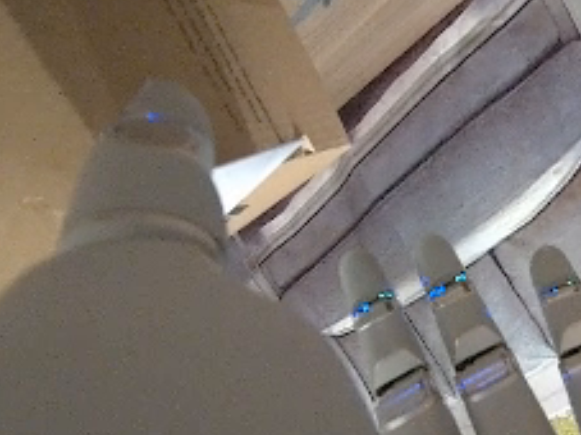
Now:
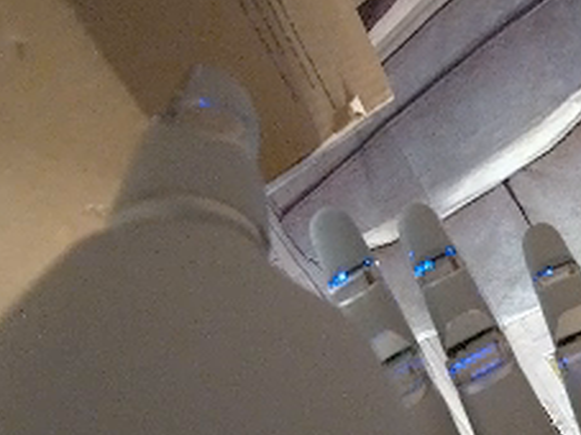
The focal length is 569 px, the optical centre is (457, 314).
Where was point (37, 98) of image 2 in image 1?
out of view
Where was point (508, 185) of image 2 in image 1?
[493, 255]
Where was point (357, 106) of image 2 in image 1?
[306, 143]
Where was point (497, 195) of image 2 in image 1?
[484, 265]
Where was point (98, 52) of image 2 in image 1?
[37, 59]
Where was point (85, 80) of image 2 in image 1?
[25, 83]
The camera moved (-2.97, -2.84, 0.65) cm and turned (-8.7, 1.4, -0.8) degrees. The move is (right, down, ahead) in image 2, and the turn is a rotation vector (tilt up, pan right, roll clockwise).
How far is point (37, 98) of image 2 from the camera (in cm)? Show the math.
Same point in image 1: out of view, so can't triangulate
Depth by eye ~ 12.4 cm
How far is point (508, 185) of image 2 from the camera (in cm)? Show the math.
Same point in image 1: (493, 255)
Lens distortion: small, but non-square pixels can throw off triangulation
Depth by eye ~ 63.2 cm
